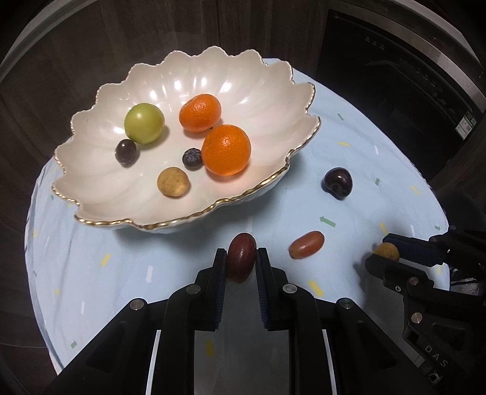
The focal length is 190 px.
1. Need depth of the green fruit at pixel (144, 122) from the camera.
It's about 16.5 cm away.
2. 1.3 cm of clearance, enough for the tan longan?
no
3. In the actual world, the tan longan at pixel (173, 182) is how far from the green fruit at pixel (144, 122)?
I'd say 8.4 cm.
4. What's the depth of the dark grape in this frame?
The camera is 16.7 cm from the dark grape.
